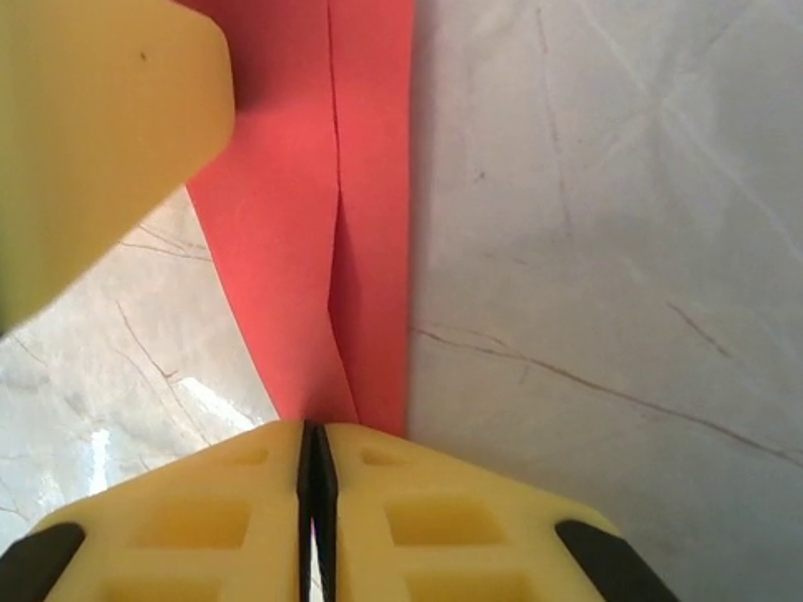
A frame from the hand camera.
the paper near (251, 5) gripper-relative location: left by 0.9 centimetres, then up by 5.9 centimetres, then forward by 1.6 centimetres
